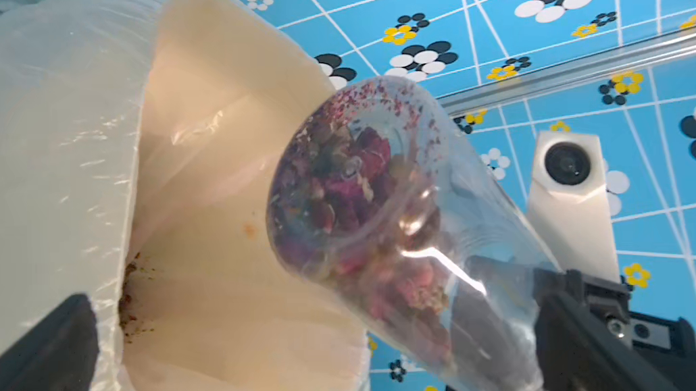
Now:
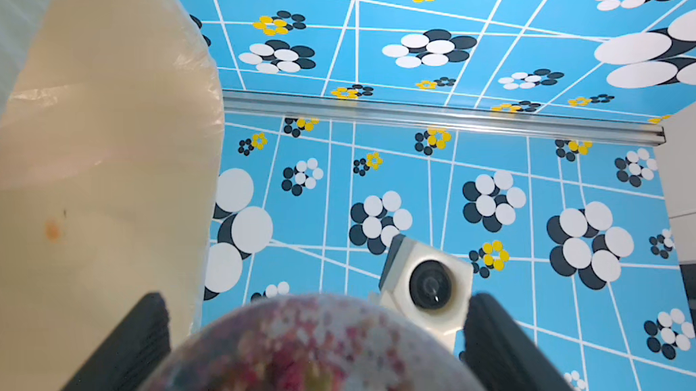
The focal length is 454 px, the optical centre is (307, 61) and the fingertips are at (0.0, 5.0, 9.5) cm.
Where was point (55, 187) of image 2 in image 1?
[241, 196]
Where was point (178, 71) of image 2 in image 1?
[292, 74]
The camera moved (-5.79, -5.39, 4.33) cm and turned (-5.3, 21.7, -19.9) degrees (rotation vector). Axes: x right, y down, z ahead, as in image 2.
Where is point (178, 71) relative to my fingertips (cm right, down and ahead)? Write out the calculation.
Match in image 1: (292, 74)
Lens distortion: small
Without the rotation = (292, 74) rotated by (5.3, -21.7, 19.9) degrees = (116, -7)
Parallax in y = -7 - 71 = -78 px
Pixels from centre = -7 - 61 = -68 px
Depth = (focal length * move down - pixels from centre * move ahead) / parallax = (454 * (-5.39) - (-68) * 4.33) / (-78) = (-2447.06 - (-294.44)) / (-78) = -2152.62 / (-78) = 27.6 cm
Right of the camera = (x - centre x) * depth / focal length = (178 - 307) * 27.6 / 454 = -7.8 cm
Down from the camera = (y - centre y) * depth / focal length = (71 - 61) * 27.6 / 454 = 0.6 cm
Offset = (right, down, depth) - fingertips = (-7.8, 0.6, 27.6) - (0.0, 5.0, 9.5) = (-7.8, -4.4, 18.1) cm
Between the fingers? no
